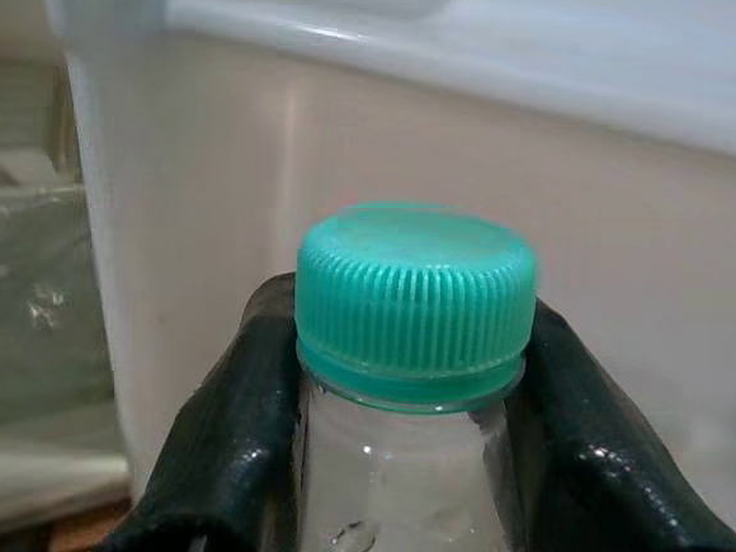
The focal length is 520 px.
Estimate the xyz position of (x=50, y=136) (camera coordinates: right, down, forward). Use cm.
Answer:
(-22.7, -10.0, 35.9)

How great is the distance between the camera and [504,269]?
0.202ft

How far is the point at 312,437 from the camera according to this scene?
70 mm

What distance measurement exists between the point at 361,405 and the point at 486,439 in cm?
1.9

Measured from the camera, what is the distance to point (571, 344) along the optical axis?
0.241 feet

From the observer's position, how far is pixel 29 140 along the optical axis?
1.147 ft

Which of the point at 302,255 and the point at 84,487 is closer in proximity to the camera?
the point at 302,255

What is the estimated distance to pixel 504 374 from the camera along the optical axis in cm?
6.6

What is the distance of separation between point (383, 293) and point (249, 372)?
0.021 meters

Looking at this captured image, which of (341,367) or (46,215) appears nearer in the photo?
(341,367)

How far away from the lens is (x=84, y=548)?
16.59 inches

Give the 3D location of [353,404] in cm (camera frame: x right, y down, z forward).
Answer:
(-0.2, 1.7, 6.7)

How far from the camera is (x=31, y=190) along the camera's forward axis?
0.342 meters

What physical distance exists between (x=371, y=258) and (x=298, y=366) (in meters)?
0.018

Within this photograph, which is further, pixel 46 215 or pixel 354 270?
pixel 46 215

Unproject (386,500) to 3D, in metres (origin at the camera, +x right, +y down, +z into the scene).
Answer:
(0.003, 0.032, 0.073)

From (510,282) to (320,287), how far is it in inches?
0.90

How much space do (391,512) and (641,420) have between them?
0.117 ft

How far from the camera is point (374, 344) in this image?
0.198 ft

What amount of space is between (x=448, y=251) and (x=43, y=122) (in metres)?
0.414

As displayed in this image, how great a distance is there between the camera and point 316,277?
63 mm
